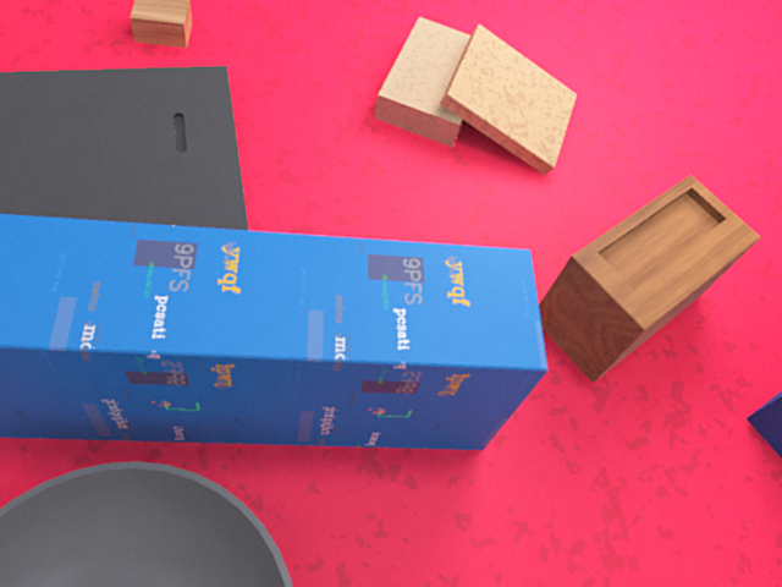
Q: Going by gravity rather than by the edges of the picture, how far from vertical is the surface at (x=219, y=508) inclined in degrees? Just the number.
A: 30
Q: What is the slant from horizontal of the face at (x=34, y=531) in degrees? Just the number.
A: 51
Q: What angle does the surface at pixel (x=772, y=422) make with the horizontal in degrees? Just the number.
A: 90
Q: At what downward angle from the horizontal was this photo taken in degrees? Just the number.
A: 58
